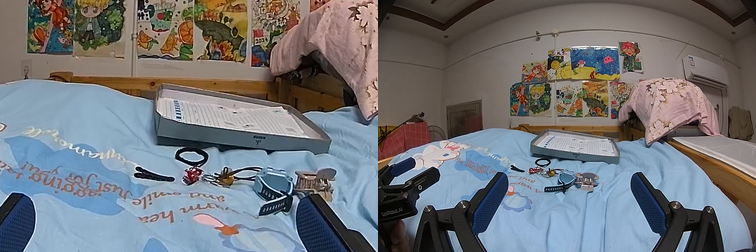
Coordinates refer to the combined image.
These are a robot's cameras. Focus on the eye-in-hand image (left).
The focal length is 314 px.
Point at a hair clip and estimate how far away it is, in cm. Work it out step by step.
Location: (149, 175)
Opposite edges: (135, 171), (172, 181)
Span in pixels = sqrt((172 - 135)^2 + (181 - 171)^2) = 38 px
Physical span ≈ 5.7 cm
Distance = focal length * physical span / span in pixels = 314 * 5.7 / 38 = 47.1 cm
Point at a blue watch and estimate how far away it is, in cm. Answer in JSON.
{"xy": [272, 189], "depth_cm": 39.2}
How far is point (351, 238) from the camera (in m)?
0.074
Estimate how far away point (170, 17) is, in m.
1.416
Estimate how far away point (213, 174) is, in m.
0.486
